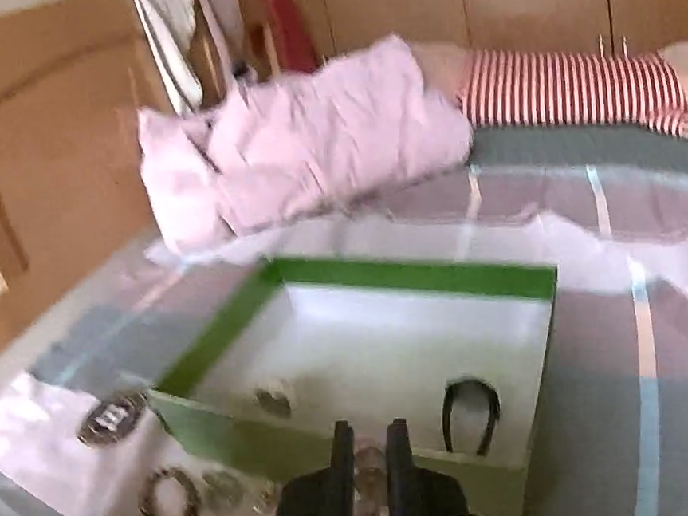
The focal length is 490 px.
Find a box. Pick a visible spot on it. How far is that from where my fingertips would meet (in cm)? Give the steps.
Where the fingertips would meet: at (376, 446), depth ~ 12.9 cm
Box: at (364, 344), depth ~ 45.9 cm
Forward = object depth - fingertip depth = 45.9 - 12.9 = 33.0 cm
Right of the fingertips ~ -0.9 cm
Down from the fingertips ~ -0.6 cm
Total distance = sqrt(forward**2 + right**2 + down**2) = sqrt(33.0**2 + (-0.9)**2 + (-0.6)**2) = 33.0 cm
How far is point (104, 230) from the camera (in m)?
0.693
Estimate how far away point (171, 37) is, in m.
0.760
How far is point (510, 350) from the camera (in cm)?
41.4
